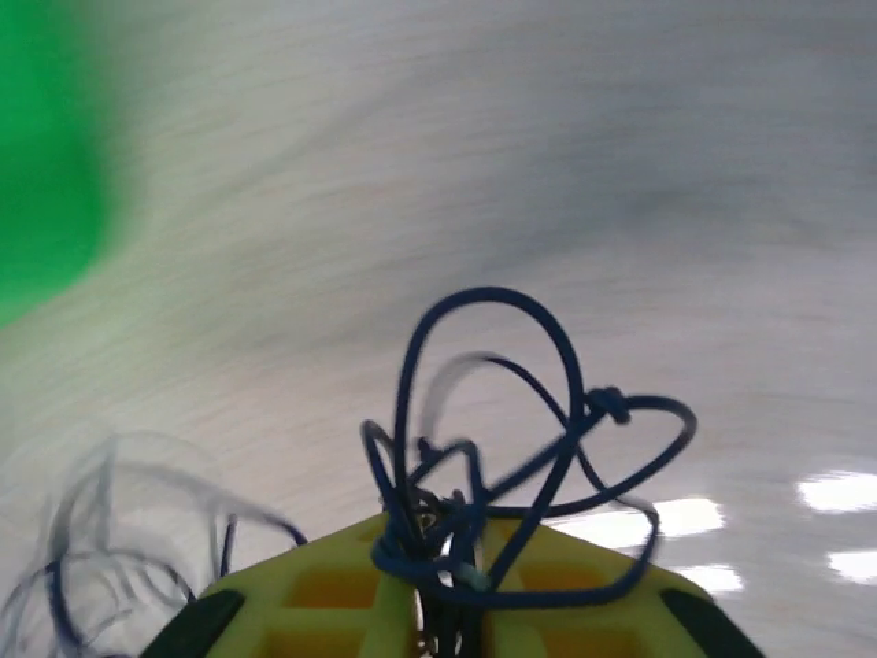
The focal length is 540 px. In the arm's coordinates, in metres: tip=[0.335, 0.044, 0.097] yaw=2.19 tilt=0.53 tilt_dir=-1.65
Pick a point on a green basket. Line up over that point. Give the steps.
Green basket: pixel (52, 209)
Going straight down, the gripper lands at: (556, 414)
Error right in the picture ≈ -0.162 m
Error up in the picture ≈ 0.067 m
Picture right, in the arm's axes = (cos(yaw), sin(yaw)) = (cos(2.19), sin(2.19)) = (-0.580, 0.814)
Picture up, in the arm's axes = (-sin(yaw), cos(yaw)) = (-0.814, -0.580)
Move = error right × picture right + error up × picture up = -0.162 × (-0.580, 0.814) + 0.067 × (-0.814, -0.580) = (0.039, -0.171) m
New position = tip + move = (0.335, 0.044) + (0.039, -0.171) = (0.374, -0.127) m
Distance to move = √(0.039² + (-0.171)²) = 0.175 m
Lined up before the move (within 0.02 m)? 0.175 ≥ 0.02, so no
